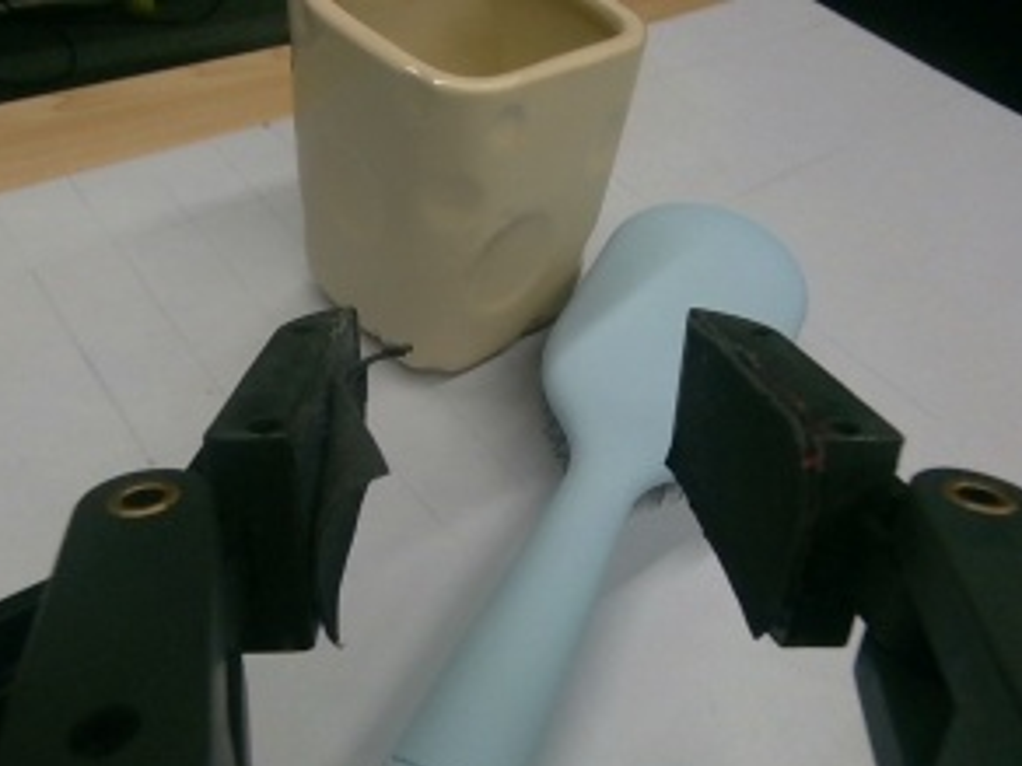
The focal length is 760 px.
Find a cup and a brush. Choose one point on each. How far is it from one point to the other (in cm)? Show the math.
Cup: at (467, 166), depth ≈ 19.5 cm
Brush: at (617, 473), depth ≈ 21.1 cm
Gap across the image ≈ 9.0 cm
Depth gap = 21.1 − 19.5 = 1.6 cm
Total distance = √(gap across the image² + depth gap²) = √(9.0² + 1.6²) = 9.1 cm
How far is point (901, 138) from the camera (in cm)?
41.6
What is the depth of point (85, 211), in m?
0.297
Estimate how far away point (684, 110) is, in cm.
40.7
